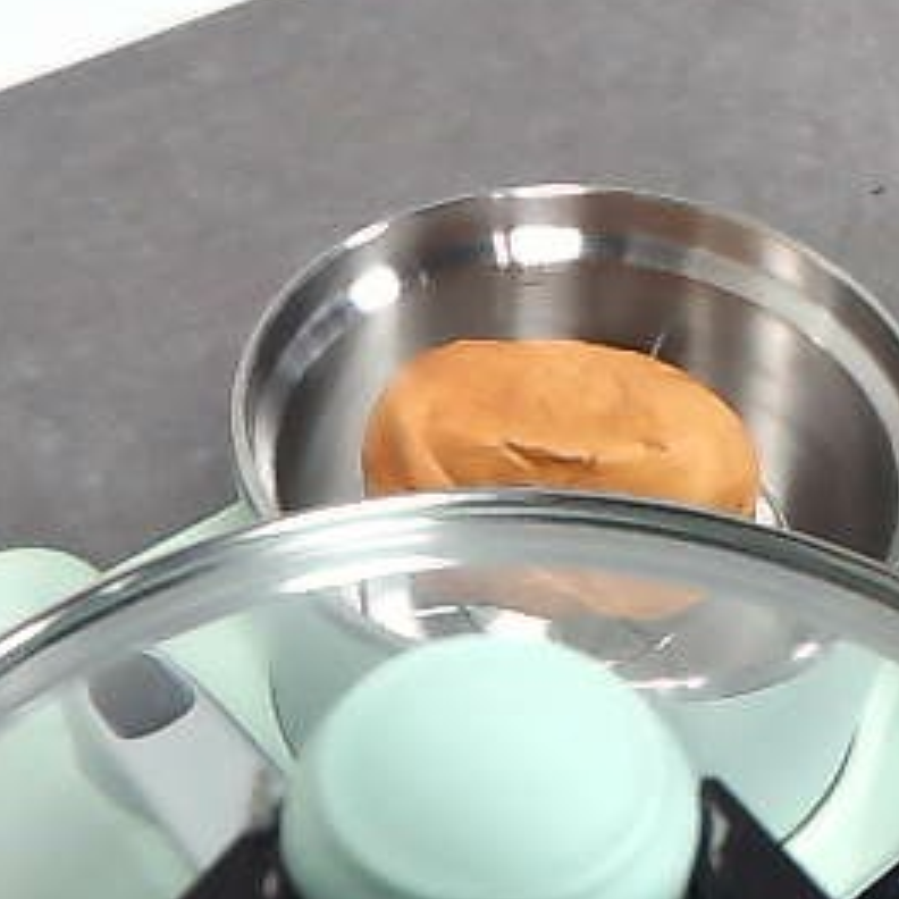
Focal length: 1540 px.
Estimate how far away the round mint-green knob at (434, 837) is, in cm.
11.3
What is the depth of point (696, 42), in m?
0.713
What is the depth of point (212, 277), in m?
0.587
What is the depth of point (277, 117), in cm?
66.4
